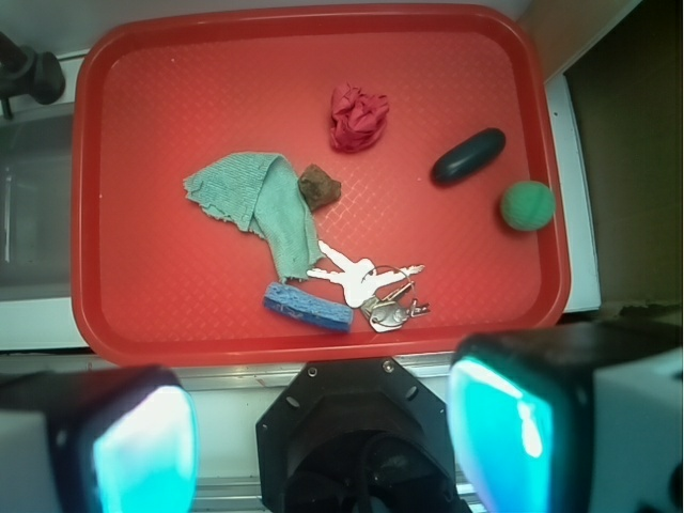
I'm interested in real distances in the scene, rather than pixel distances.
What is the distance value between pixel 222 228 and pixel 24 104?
24.0 centimetres

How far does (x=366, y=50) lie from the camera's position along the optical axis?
12.48 inches

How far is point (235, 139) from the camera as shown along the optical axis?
30.6 cm

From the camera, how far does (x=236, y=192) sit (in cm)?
29.3

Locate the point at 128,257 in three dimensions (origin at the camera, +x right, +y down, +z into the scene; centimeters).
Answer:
(-16.7, -0.4, 29.4)

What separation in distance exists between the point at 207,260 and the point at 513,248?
0.265 metres

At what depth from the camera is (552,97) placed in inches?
12.52

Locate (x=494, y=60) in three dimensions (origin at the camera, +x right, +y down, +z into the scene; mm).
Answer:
(161, -192, 321)

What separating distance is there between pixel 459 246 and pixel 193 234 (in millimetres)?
228

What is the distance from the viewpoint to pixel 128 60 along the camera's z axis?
308mm

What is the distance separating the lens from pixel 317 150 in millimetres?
307

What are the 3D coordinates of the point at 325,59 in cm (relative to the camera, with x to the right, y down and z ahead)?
(0.1, -18.5, 31.5)

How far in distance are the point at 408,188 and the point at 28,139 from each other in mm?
359

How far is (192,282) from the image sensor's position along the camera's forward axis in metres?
0.294

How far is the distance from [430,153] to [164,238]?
0.244m

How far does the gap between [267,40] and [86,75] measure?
16.5 centimetres

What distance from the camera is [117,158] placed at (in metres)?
0.301

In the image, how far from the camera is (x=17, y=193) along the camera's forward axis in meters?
0.305
